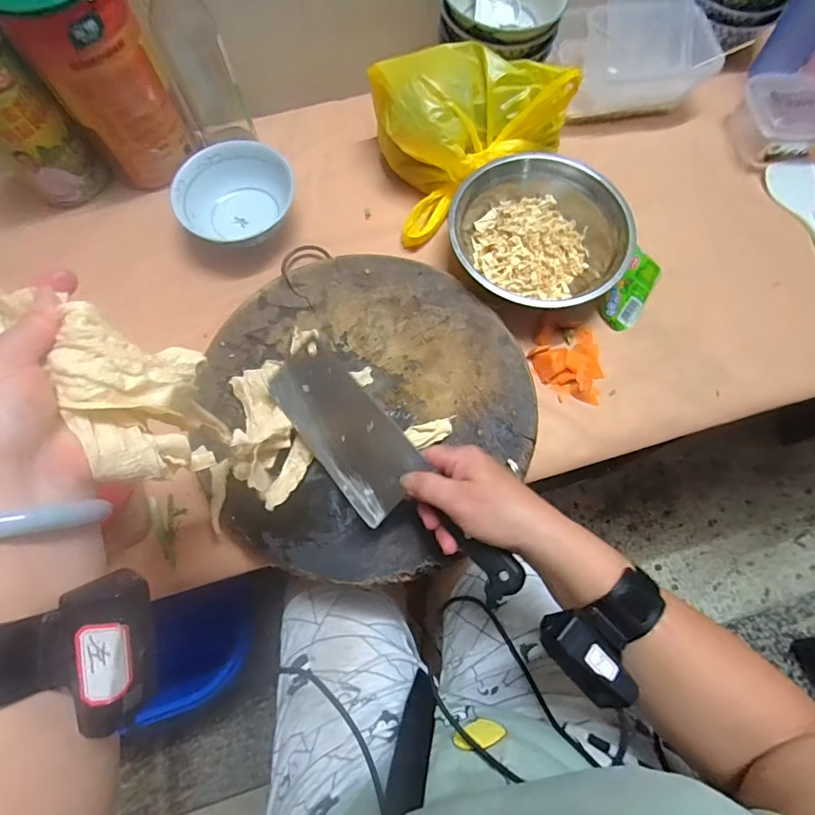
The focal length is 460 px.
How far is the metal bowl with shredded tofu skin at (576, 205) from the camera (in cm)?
55.4
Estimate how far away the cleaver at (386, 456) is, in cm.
42.2
